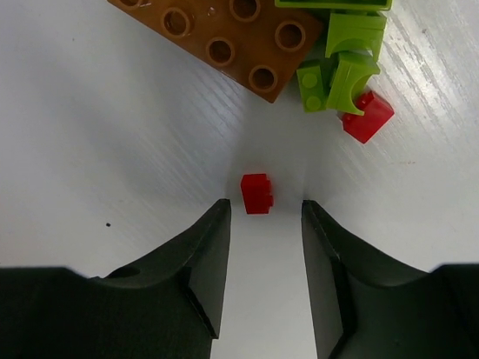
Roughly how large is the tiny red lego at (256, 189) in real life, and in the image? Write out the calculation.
Physical size: about 1.8 cm
Edges: (254, 173), (259, 213)
Apparent size = sqrt((259 - 254)^2 + (213 - 173)^2) = 40 px
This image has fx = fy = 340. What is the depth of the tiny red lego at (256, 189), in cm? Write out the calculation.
Distance = focal length * physical size / apparent size = 340 * 1.8 / 40 = 15.3 cm
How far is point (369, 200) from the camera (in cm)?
14.5
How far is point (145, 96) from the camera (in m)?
0.133
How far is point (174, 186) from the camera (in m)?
0.154
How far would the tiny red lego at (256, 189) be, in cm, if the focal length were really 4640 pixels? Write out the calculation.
Distance = focal length * physical size / apparent size = 4640 * 1.8 / 40 = 208.8 cm
